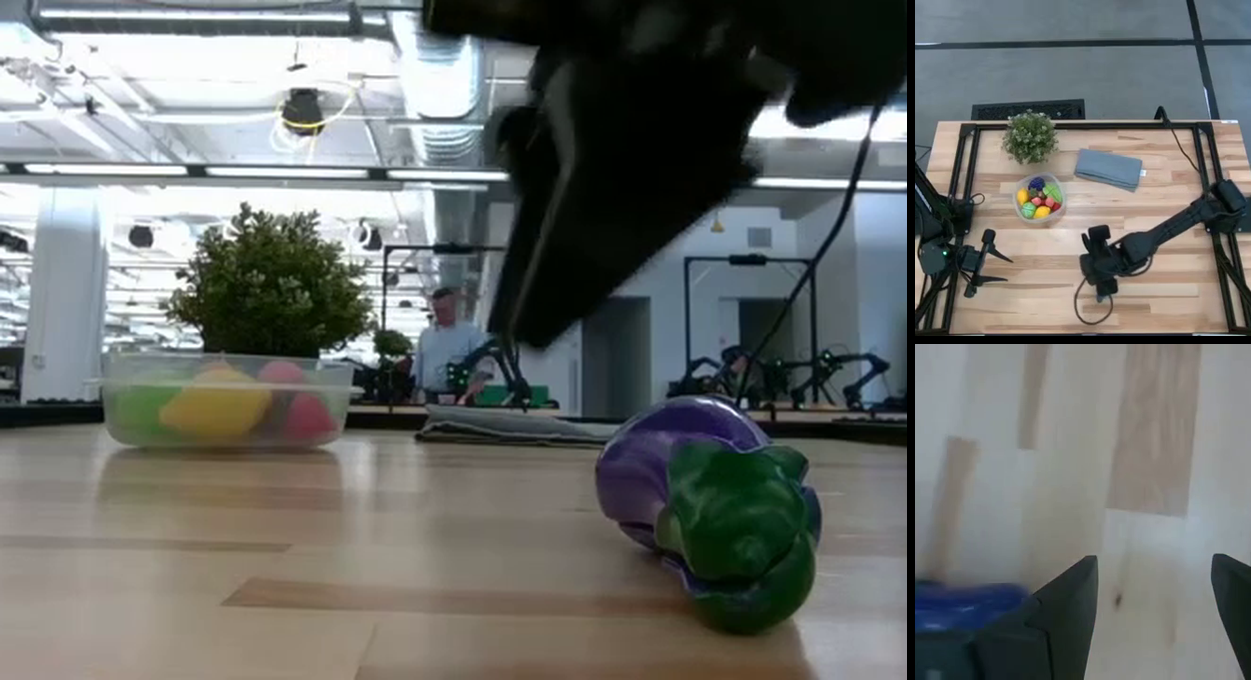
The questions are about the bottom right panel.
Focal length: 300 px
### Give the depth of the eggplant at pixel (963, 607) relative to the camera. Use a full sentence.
The camera sees the eggplant at pixel (963, 607) at a depth of 5 inches.

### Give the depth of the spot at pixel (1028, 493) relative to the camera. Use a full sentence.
The camera sees the spot at pixel (1028, 493) at a depth of 6 inches.

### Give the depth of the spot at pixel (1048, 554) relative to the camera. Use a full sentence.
The camera sees the spot at pixel (1048, 554) at a depth of 6 inches.

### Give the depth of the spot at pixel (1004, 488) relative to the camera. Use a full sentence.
The camera sees the spot at pixel (1004, 488) at a depth of 6 inches.

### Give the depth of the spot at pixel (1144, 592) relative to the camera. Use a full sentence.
The camera sees the spot at pixel (1144, 592) at a depth of 6 inches.

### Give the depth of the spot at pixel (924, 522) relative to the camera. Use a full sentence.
The camera sees the spot at pixel (924, 522) at a depth of 6 inches.

